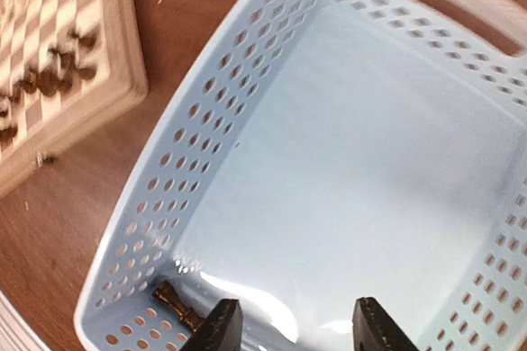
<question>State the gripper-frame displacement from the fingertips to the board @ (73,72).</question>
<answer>204mm to the left, 62mm up and 172mm forward, gripper frame.</answer>
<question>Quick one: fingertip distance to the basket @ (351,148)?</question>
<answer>The basket @ (351,148) is 133mm away.</answer>
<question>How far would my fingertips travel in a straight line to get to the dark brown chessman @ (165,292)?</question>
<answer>Distance is 159mm.</answer>
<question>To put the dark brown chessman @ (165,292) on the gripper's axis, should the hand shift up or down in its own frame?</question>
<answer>In the end effector's frame, the vertical direction toward the dark brown chessman @ (165,292) is down.</answer>
